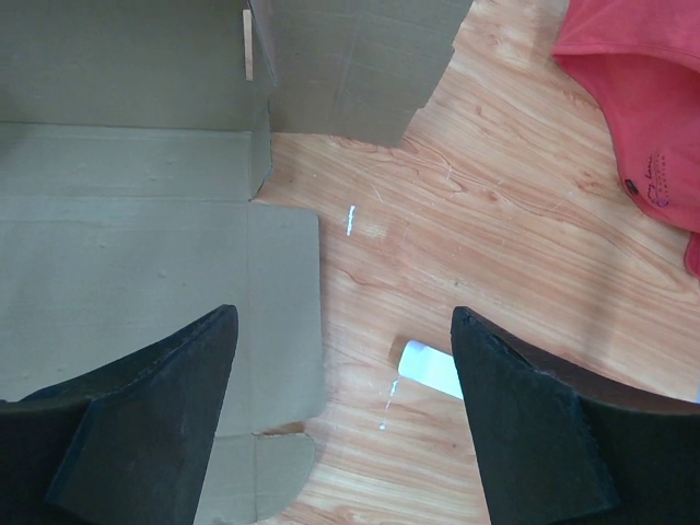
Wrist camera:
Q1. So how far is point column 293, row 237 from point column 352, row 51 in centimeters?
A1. 14.8 cm.

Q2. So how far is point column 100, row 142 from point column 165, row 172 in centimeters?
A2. 5.4 cm.

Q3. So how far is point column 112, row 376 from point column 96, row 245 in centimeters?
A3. 27.2 cm.

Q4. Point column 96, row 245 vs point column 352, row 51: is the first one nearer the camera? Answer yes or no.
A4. No.

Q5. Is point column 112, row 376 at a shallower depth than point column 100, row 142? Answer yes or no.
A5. Yes.

